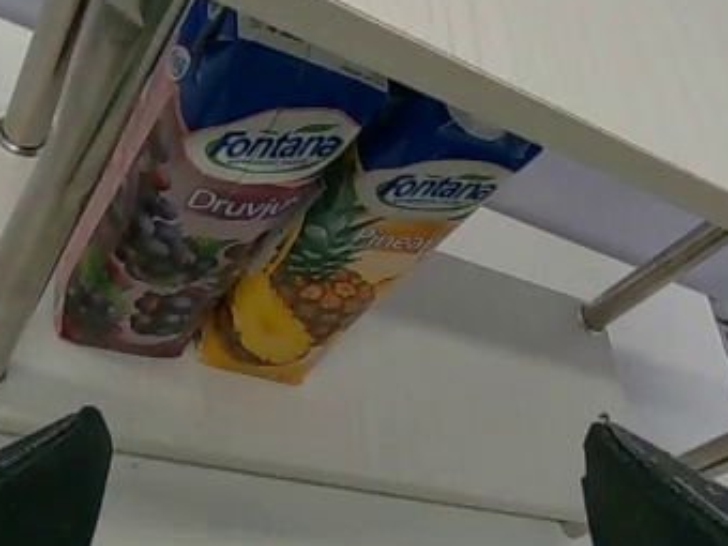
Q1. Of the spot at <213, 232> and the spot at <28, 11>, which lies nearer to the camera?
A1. spot at <213, 232>

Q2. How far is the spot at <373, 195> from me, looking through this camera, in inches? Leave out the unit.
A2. 14.7

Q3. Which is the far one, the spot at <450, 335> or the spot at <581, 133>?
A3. spot at <450, 335>

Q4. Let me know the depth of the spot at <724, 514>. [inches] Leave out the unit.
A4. 3.8

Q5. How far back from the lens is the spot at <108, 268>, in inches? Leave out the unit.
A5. 15.7

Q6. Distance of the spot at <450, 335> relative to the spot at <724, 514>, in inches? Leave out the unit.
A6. 20.2

